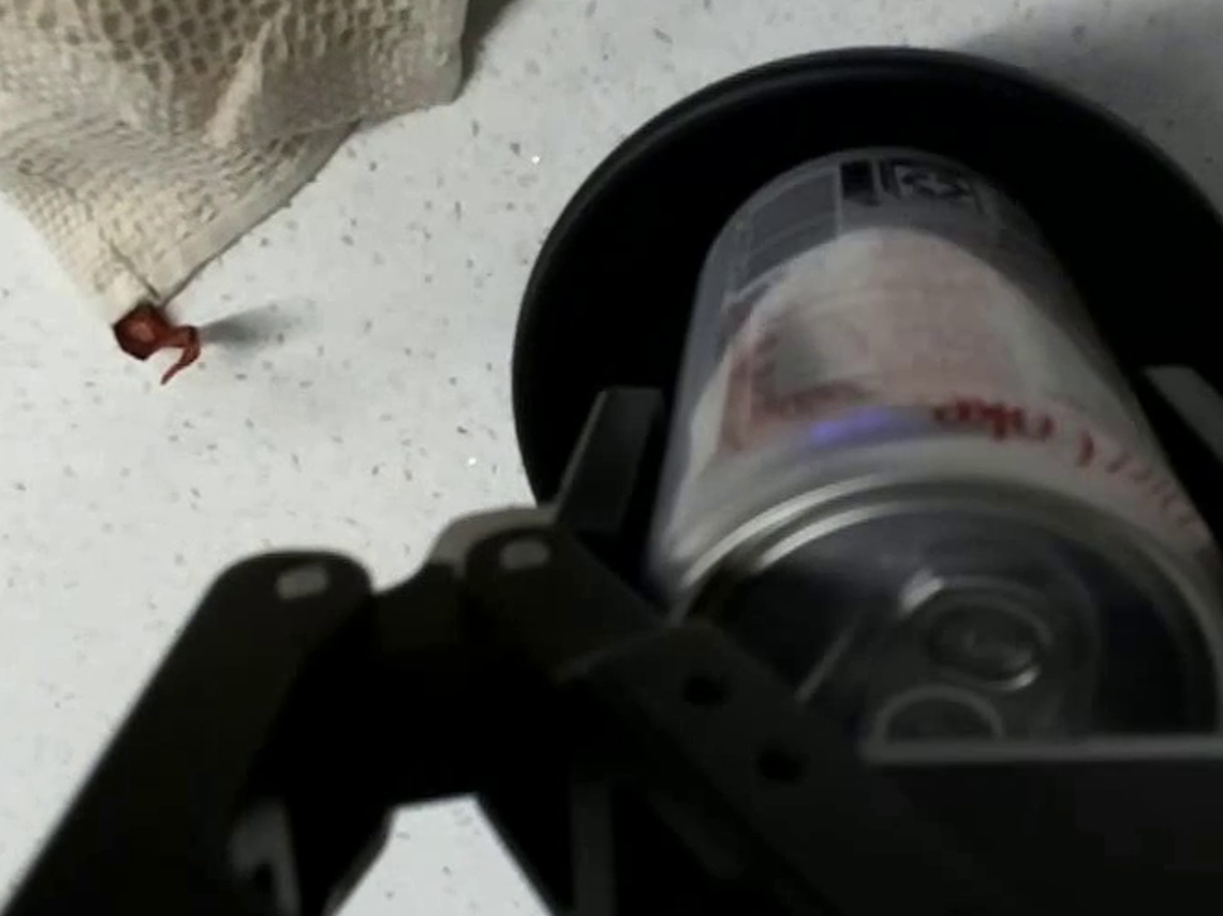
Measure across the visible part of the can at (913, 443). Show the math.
Real span ≈ 4.9 cm
Endpoints: (666, 450), (1154, 437)
Span in pixels = √((1154 − 666)² + (450 − 437)²) = 488 px
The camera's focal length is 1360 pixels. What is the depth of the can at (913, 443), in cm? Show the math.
Depth = focal length × real span ÷ span in pixels = 1360 × 4.9 ÷ 488 = 13.7 cm
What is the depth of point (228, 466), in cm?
32.0
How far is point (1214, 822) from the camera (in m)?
0.09
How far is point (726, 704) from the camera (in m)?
0.10
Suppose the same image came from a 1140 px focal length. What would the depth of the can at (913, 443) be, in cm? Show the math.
Depth = focal length × real span ÷ span in pixels = 1140 × 4.9 ÷ 488 = 11.4 cm
